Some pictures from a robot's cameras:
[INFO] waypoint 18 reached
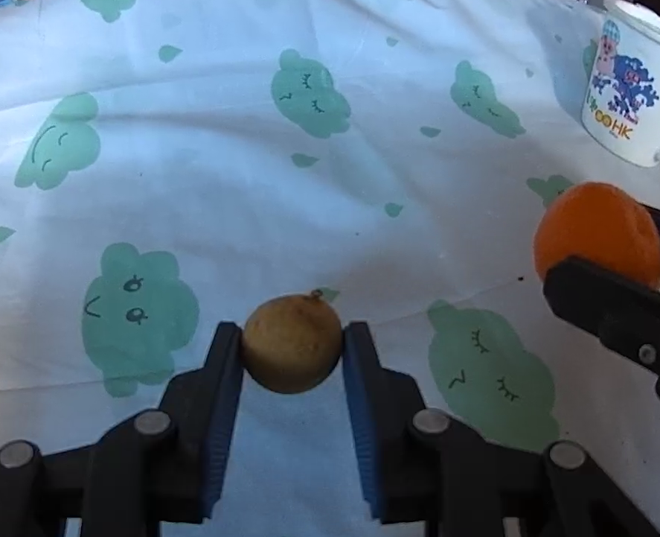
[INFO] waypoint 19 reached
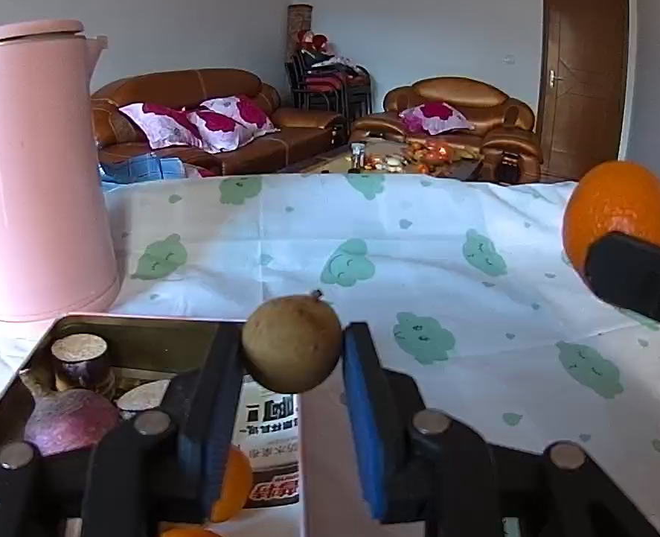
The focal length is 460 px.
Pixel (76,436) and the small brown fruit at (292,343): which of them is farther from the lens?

pixel (76,436)

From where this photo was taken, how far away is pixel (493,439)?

about 23.5 centimetres

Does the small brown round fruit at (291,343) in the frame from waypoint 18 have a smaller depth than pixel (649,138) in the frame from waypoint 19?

yes

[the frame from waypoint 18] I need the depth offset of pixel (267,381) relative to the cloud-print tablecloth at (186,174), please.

about -9.3 centimetres

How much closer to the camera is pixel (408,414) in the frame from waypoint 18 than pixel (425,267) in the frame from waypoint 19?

33.5 centimetres

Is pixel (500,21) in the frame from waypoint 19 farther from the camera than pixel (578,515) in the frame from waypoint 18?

yes

